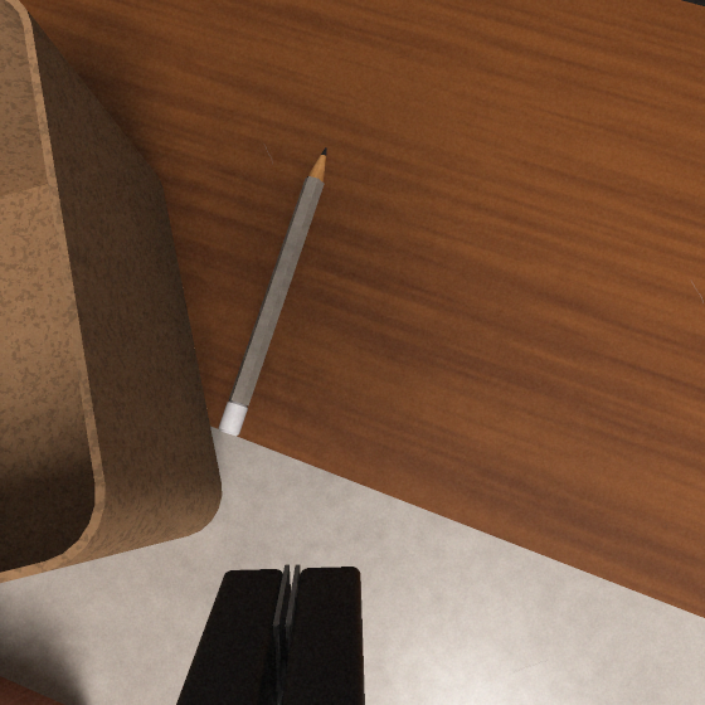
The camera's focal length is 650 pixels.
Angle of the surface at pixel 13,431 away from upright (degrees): 90
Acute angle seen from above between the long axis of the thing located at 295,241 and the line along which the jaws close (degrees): 71
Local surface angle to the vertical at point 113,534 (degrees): 0
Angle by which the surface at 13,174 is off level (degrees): 90
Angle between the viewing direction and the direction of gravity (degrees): 12
